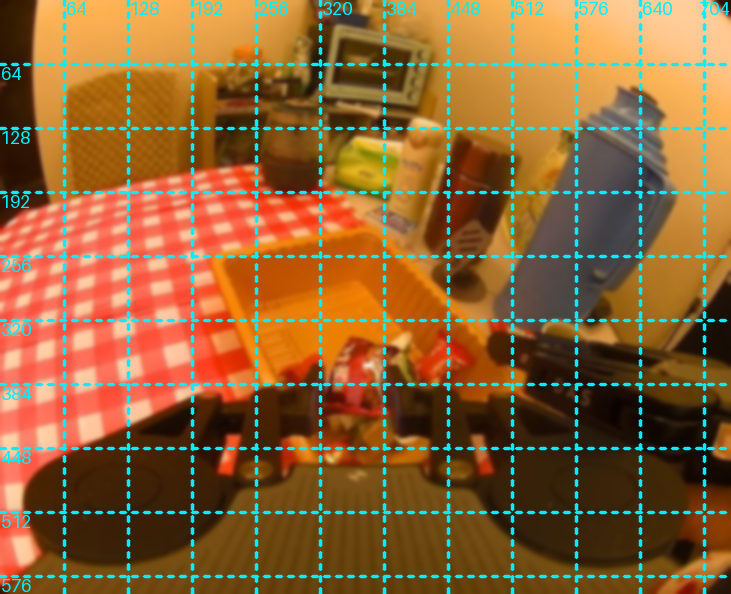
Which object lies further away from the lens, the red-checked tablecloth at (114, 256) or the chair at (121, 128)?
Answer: chair
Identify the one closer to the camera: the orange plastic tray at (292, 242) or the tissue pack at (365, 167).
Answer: orange plastic tray
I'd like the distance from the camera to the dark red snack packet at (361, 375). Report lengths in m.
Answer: 0.15
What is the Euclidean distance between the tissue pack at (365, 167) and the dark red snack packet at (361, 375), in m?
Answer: 0.58
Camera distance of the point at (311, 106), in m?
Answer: 0.55
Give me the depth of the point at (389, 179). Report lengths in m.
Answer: 0.65
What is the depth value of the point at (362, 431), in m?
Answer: 0.27
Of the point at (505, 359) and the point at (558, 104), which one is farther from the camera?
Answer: point at (558, 104)
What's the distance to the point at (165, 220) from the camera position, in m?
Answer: 0.48
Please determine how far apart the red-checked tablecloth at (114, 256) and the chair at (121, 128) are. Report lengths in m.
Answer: 0.83
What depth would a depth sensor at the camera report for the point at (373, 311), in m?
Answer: 0.42
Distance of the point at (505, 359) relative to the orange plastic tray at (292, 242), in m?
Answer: 0.27
